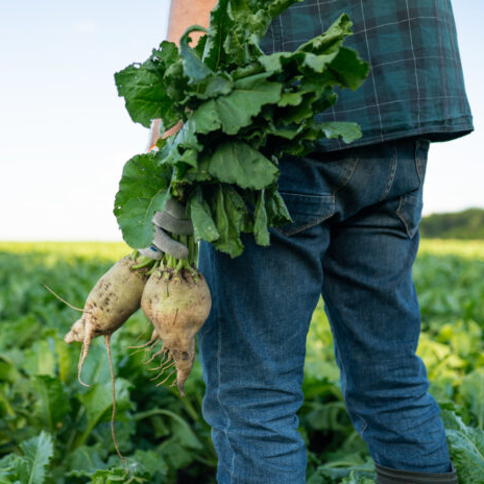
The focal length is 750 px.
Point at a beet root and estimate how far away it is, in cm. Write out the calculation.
Location: (107, 306)
Endpoints: (78, 379), (134, 261)
Size in pixels = √((134 - 78)² + (379 - 261)²) = 131 px
Real size ≈ 22.0 cm
Distance from the camera = focal length × real size / size in pixels = 750 × 22.0 / 131 = 126.0 cm
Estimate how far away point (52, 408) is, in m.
1.712
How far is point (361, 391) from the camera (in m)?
1.369
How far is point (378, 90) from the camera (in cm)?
118.4
